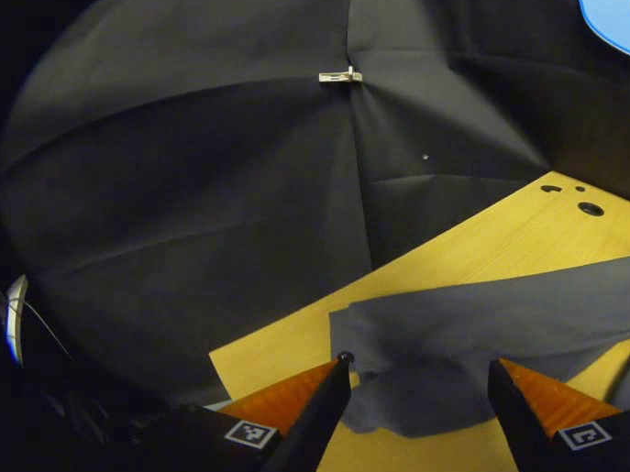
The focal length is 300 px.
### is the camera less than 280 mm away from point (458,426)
yes

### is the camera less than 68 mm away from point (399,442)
no

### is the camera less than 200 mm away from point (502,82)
no

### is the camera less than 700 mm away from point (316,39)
yes

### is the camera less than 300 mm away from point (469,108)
no

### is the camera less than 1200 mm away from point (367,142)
yes

